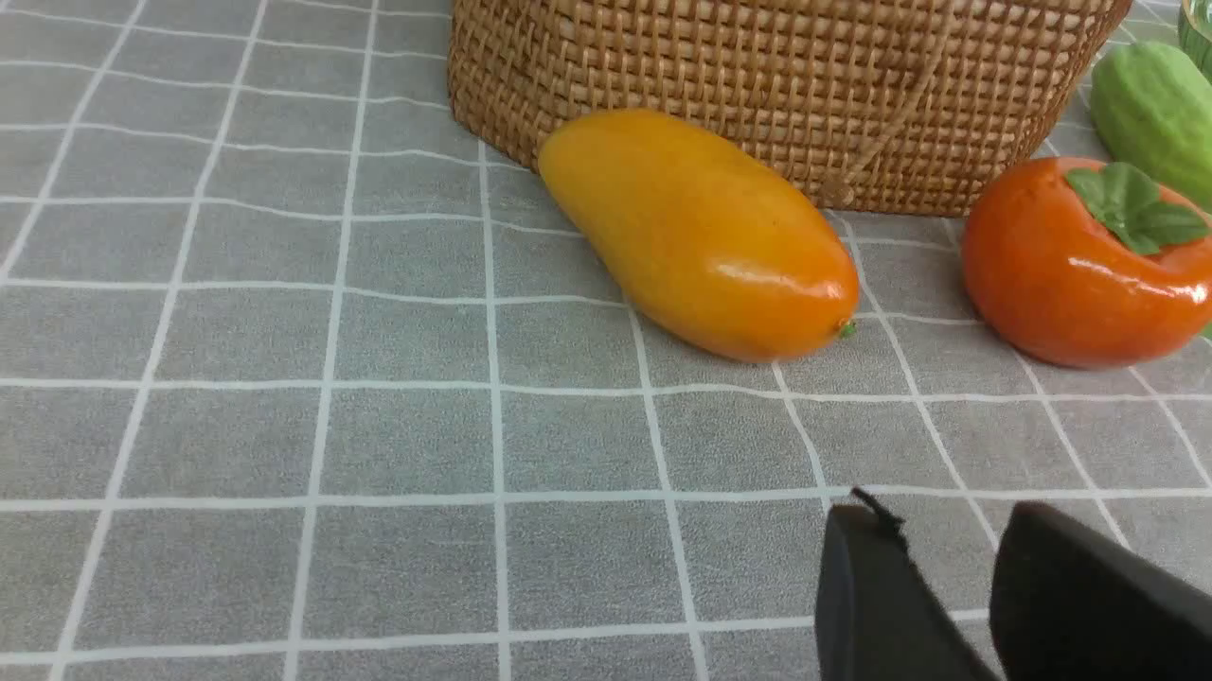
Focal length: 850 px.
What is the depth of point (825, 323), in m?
0.27
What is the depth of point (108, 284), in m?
0.27
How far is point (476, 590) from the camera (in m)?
0.23
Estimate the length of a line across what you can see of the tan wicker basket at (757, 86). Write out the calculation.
Actual span ≈ 24.7 cm
Edges: (451, 108), (1063, 108)
Span in the image = 1063 - 451 = 612 px
